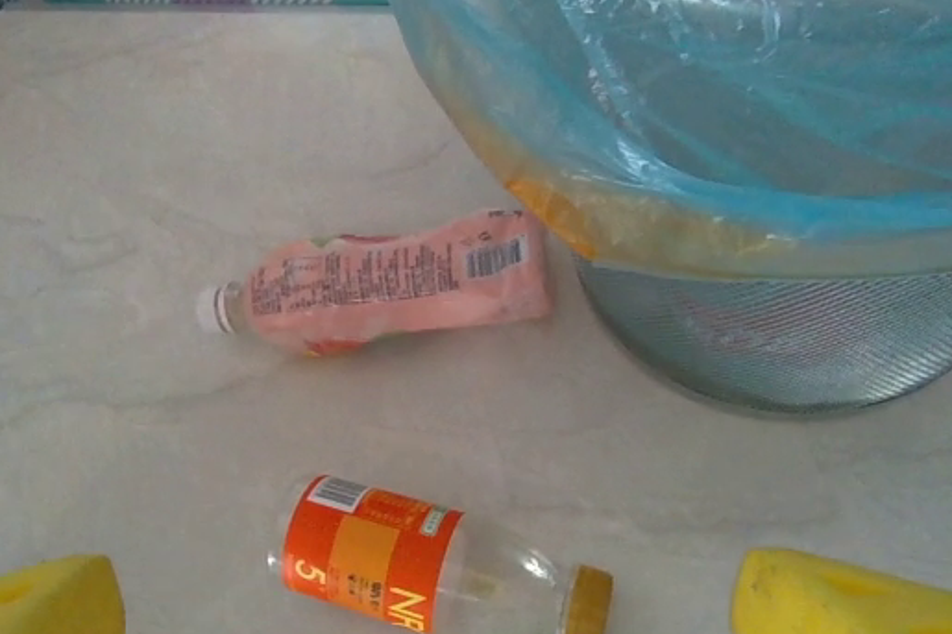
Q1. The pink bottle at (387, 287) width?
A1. about 5.7cm

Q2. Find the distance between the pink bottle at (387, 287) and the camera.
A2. about 39.1cm

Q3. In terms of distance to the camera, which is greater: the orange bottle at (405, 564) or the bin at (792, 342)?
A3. the orange bottle

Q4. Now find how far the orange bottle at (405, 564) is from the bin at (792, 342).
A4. about 18.5cm

